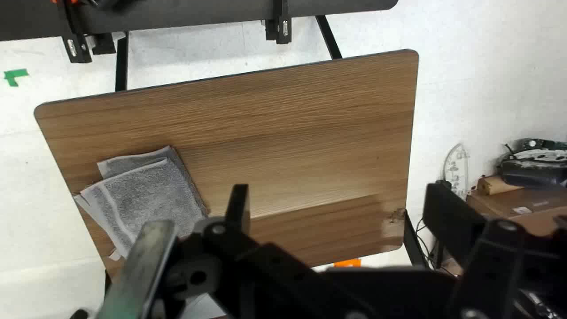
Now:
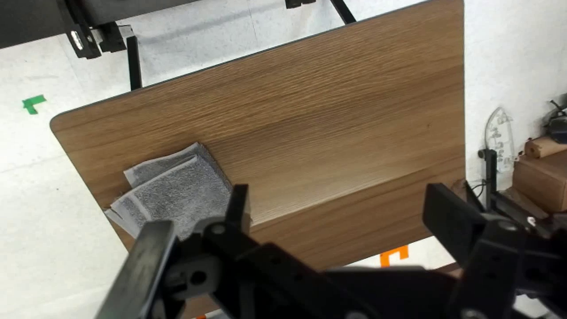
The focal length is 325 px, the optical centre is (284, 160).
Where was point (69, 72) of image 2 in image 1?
[56, 51]
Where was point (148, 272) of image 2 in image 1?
on the gripper
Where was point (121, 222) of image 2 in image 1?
[88, 208]
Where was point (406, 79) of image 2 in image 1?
[363, 117]
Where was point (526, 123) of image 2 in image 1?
[481, 162]
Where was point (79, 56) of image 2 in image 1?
[71, 60]
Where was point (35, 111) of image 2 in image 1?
[16, 84]
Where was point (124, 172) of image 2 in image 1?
[97, 163]
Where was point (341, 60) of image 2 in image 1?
[307, 92]
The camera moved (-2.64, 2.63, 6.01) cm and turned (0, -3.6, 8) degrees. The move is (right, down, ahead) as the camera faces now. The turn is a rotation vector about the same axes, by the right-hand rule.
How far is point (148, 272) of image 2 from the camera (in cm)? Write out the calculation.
Match in image 1: it moves with the camera, so can't triangulate
Depth by eye ~ 9.2 cm
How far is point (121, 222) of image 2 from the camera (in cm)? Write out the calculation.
Match in image 1: (88, 208)
Lens distortion: small
Without the rotation = (88, 208) rotated by (0, 3.6, -8) degrees = (123, 231)
Shift in y = 231 - 222 = 9 px, too small to triangulate
Depth by eye ~ 49.4 cm
